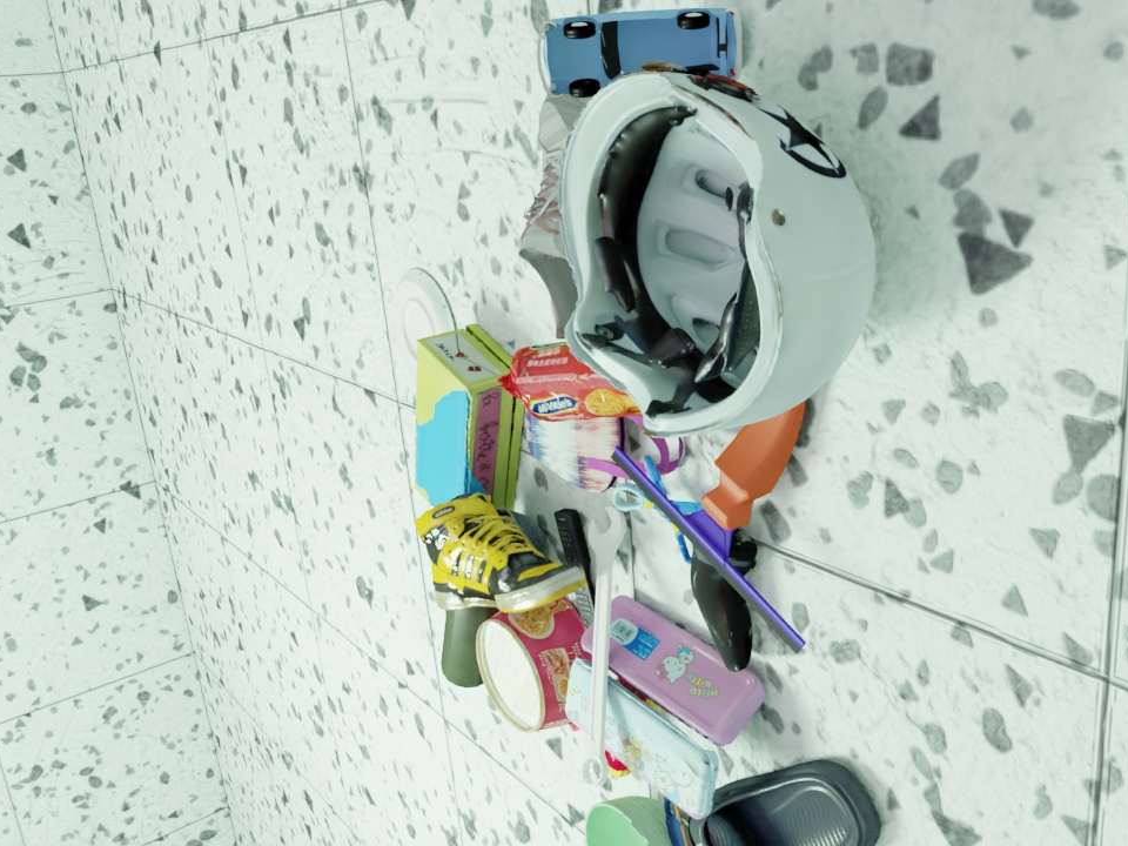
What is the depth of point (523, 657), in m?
1.222
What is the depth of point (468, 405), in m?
1.209
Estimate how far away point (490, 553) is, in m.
1.101
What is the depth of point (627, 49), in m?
0.786
